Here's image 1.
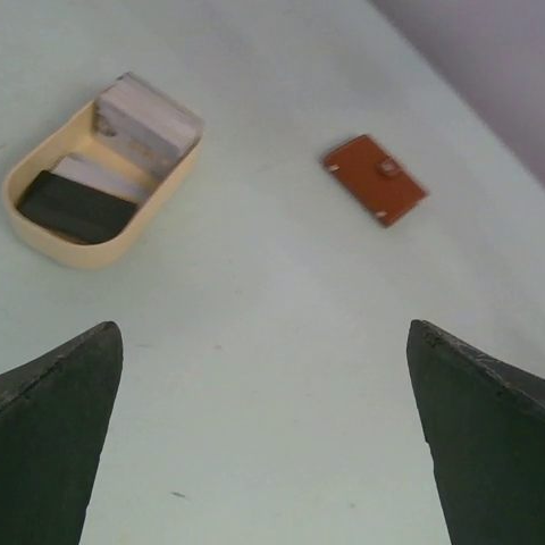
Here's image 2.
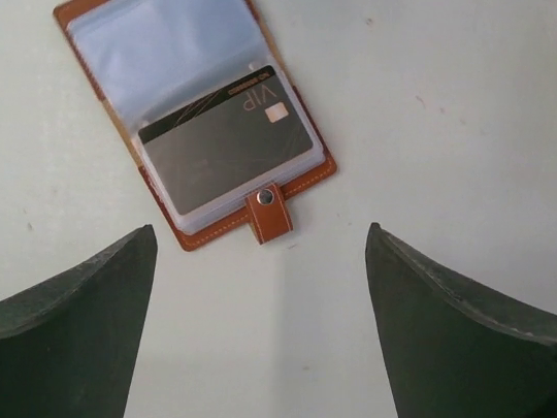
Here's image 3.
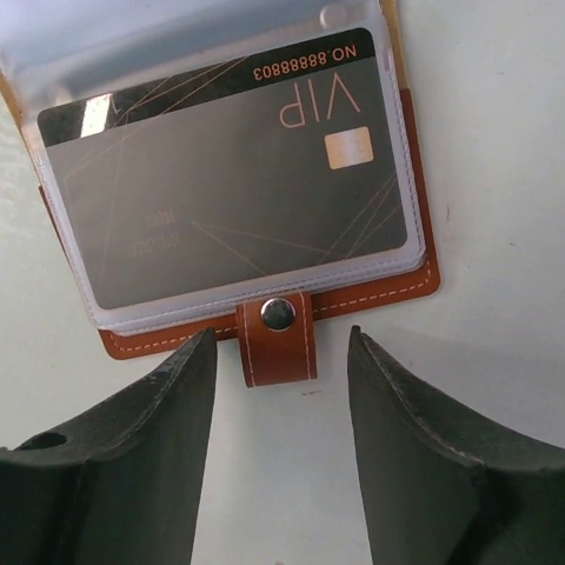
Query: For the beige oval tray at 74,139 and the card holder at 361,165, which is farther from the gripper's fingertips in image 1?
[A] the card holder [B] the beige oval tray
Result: [A]
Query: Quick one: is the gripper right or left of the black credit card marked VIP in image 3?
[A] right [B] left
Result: [A]
